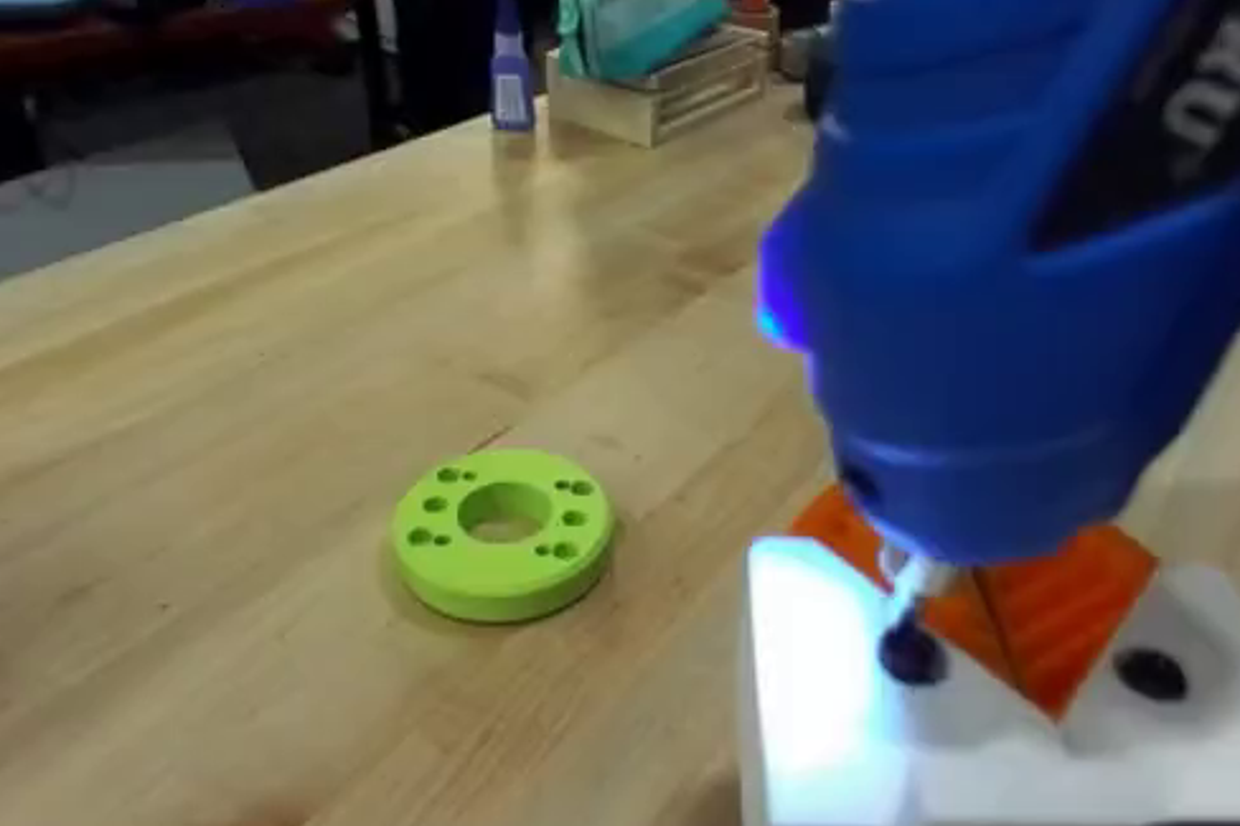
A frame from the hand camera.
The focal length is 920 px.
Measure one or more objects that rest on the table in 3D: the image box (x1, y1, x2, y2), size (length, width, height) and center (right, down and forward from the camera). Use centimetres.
- green plastic disc: [391, 450, 615, 623]; [8.4, 8.1, 2.2]; [-4.8, 5.3, 39.0] cm

